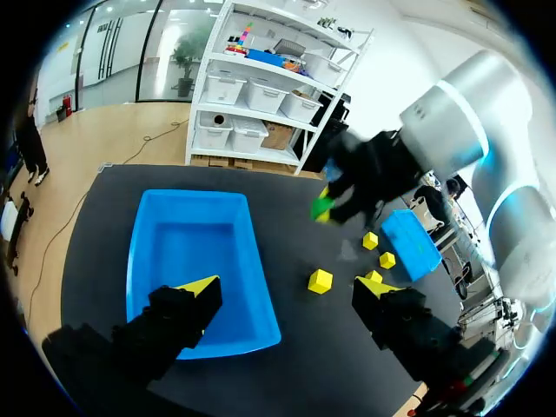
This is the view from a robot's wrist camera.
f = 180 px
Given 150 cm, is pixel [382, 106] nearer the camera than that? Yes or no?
No
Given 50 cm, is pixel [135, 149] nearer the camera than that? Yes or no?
No
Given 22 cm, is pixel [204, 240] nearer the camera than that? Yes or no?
No
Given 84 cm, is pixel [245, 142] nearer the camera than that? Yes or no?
No
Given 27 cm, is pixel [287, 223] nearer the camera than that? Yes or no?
No
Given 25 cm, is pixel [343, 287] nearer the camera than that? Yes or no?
No
